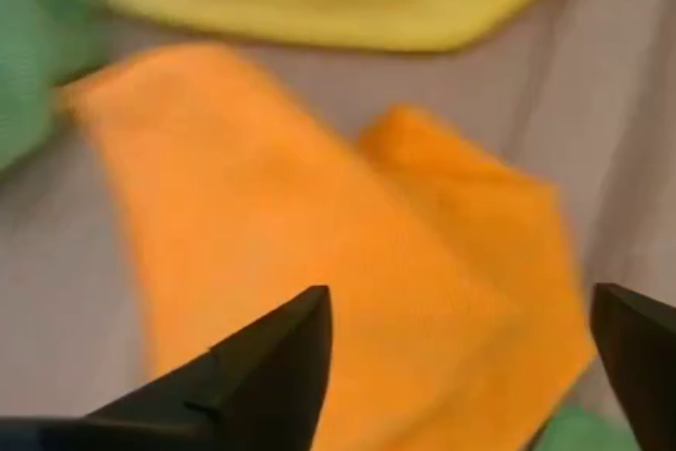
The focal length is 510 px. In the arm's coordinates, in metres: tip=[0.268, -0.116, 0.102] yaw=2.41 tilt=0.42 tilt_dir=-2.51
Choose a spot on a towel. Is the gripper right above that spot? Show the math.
Towel: pixel (5, 35)
Spot straight below the gripper: (425, 291)
Offset right in the image ≈ -0.154 m
Offset up in the image ≈ 0.094 m
Image right, in the arm's axes = (cos(yaw), sin(yaw)) = (cos(2.41), sin(2.41)) = (-0.744, 0.668)
Image up, in the arm's axes = (-sin(yaw), cos(yaw)) = (-0.668, -0.744)
Move = offset right · image right + offset up · image up = -0.154 · (-0.744, 0.668) + 0.094 · (-0.668, -0.744) = (0.052, -0.173) m
New position = tip + move = (0.268, -0.116) + (0.052, -0.173) = (0.320, -0.289) m
Distance to move = √(0.052² + (-0.173)²) = 0.181 m
Lined up (within 0.02 m)? 0.181 ≥ 0.02, so no
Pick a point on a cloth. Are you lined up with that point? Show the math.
Cloth: pixel (269, 211)
Spot straight below the gripper: (425, 291)
Offset right in the image ≈ -0.057 m
Offset up in the image ≈ 0.029 m
Image right, in the arm's axes = (cos(yaw), sin(yaw)) = (cos(2.41), sin(2.41)) = (-0.744, 0.668)
Image up, in the arm's axes = (-sin(yaw), cos(yaw)) = (-0.668, -0.744)
Move = offset right · image right + offset up · image up = -0.057 · (-0.744, 0.668) + 0.029 · (-0.668, -0.744) = (0.023, -0.060) m
New position = tip + move = (0.268, -0.116) + (0.023, -0.060) = (0.291, -0.176) m
Distance to move = √(0.023² + (-0.060)²) = 0.064 m
Lined up (within 0.02 m)? 0.064 ≥ 0.02, so no
